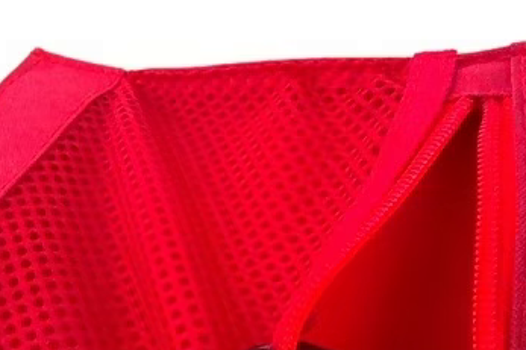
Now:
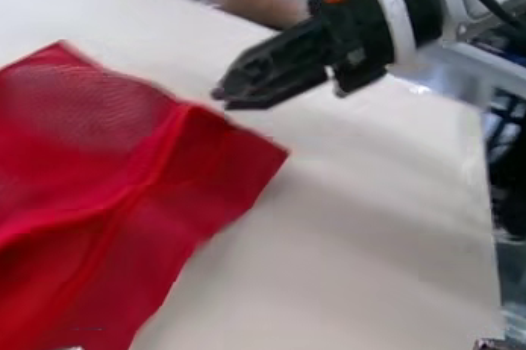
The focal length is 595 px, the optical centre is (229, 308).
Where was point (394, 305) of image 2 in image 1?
out of view
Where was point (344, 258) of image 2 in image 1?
out of view
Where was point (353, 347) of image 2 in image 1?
out of view
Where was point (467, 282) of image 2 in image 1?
out of view
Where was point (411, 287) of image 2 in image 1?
out of view
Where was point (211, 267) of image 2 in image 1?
out of view
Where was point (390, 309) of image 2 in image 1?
out of view
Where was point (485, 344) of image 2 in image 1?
on the gripper
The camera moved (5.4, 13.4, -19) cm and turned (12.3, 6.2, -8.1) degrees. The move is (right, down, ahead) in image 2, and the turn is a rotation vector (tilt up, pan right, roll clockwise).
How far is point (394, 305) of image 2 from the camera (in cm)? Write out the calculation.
In image 1: out of view, so can't triangulate
Depth by eye: about 30.9 cm
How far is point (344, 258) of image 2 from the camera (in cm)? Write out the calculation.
In image 1: out of view, so can't triangulate
Depth by eye: about 32.9 cm
